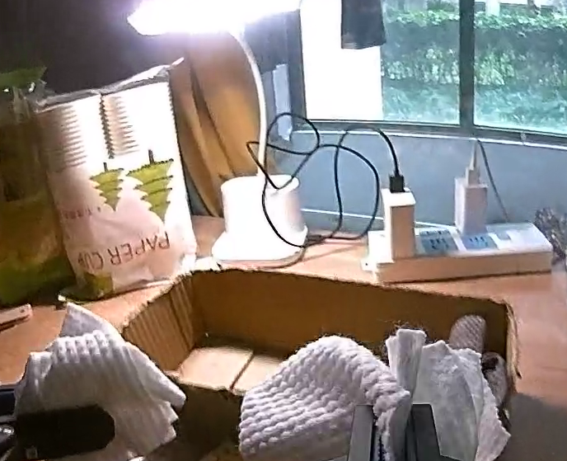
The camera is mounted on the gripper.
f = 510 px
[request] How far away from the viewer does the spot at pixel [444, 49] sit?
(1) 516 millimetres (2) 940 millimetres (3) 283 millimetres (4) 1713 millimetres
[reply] 4
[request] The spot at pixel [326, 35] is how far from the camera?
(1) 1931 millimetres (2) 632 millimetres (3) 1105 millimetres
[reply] 1
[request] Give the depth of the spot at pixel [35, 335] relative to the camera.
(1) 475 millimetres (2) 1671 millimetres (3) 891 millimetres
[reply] 1
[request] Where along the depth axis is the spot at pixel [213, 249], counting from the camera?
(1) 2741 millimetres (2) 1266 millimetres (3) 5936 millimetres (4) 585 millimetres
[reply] 4
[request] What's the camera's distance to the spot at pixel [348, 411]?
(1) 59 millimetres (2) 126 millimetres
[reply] 2
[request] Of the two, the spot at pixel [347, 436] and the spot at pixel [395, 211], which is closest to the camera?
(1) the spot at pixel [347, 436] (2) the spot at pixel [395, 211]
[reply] 1
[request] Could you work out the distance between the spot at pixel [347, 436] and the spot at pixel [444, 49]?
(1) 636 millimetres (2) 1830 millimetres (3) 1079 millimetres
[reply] 2
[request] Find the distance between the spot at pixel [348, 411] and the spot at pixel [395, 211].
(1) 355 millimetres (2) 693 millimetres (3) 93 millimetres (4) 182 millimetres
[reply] 1
